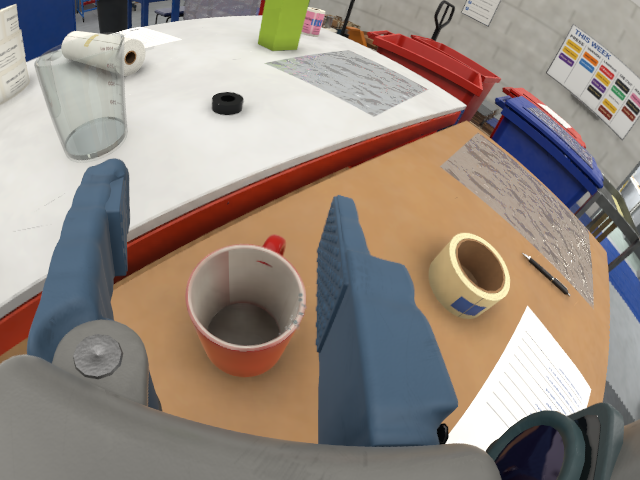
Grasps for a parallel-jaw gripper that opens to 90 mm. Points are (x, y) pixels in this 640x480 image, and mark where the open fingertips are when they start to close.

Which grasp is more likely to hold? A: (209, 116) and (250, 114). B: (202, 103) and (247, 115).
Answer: B

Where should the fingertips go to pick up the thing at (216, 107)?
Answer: [[205, 105], [248, 107]]

